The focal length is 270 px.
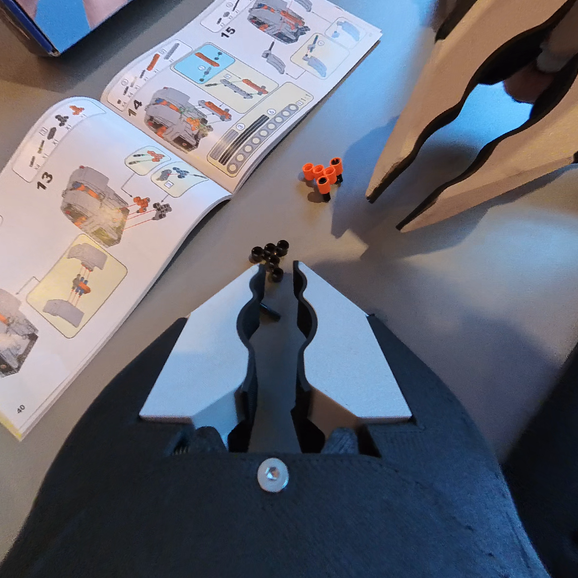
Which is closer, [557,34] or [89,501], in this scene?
[89,501]

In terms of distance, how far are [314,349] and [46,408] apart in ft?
0.527

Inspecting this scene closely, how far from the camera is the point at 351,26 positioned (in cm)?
21.3

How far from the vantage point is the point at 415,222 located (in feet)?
0.438

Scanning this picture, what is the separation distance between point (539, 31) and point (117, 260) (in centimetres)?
21.7

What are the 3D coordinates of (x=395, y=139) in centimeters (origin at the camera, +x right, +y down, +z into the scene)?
(4.9, -7.0, 12.6)

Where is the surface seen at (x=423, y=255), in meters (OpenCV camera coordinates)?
(0.086, -0.022, 0.173)

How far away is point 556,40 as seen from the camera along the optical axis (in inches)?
4.75

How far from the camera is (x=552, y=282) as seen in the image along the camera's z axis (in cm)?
17.2

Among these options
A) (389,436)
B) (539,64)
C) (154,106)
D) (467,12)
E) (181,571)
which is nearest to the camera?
(181,571)

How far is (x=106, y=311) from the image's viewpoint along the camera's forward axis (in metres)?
0.153

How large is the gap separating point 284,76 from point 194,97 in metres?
0.068

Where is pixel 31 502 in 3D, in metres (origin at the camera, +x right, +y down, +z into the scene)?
(-0.133, 0.110, 0.132)

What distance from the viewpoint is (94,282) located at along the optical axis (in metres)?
0.156

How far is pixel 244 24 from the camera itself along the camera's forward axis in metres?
0.210

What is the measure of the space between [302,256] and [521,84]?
149 millimetres

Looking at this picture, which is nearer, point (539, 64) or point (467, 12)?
point (467, 12)

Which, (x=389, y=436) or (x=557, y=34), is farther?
(x=557, y=34)

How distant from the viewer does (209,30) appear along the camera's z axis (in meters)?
0.207

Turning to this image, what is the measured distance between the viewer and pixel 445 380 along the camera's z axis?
0.156 metres

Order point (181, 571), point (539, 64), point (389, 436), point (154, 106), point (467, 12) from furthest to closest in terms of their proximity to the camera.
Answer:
point (154, 106) → point (539, 64) → point (467, 12) → point (389, 436) → point (181, 571)

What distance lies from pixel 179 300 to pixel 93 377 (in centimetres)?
6.3

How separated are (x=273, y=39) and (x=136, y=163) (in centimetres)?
14.9
